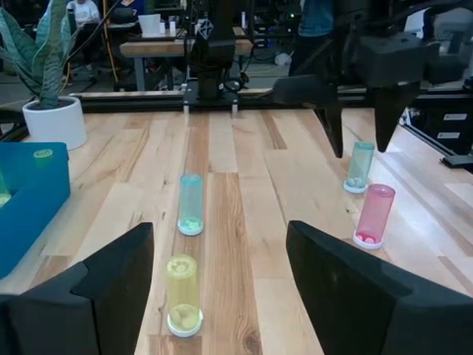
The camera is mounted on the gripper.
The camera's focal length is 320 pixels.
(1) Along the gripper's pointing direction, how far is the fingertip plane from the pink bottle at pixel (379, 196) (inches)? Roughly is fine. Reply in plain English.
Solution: The along-axis distance from the fingertips to the pink bottle at pixel (379, 196) works out to 7 inches.
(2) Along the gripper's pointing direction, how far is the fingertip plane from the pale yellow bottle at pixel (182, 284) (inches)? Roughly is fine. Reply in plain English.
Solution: The along-axis distance from the fingertips to the pale yellow bottle at pixel (182, 284) works out to 3 inches.
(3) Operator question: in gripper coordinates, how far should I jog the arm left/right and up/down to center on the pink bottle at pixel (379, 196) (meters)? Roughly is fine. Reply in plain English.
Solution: The in-plane displacement from the gripper axis to the pink bottle at pixel (379, 196) amounts to 0.16 meters right and 0.06 meters down.
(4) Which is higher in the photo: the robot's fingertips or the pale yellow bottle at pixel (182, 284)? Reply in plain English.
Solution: The robot's fingertips are higher in the photo.
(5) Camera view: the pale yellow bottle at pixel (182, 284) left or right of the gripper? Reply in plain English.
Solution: The lateral correction needed for the pale yellow bottle at pixel (182, 284) is to the left.
